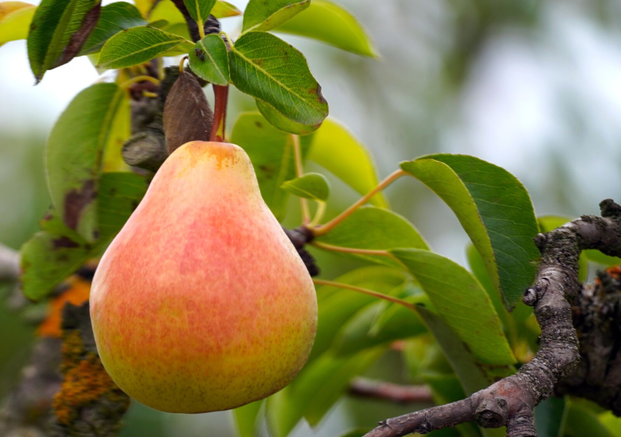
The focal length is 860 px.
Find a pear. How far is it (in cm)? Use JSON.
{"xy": [202, 290], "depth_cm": 25.0}
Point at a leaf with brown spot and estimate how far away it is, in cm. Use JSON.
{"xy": [82, 155], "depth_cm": 33.9}
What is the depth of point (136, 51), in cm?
27.3
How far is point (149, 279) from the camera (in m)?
0.253
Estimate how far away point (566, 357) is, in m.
0.244
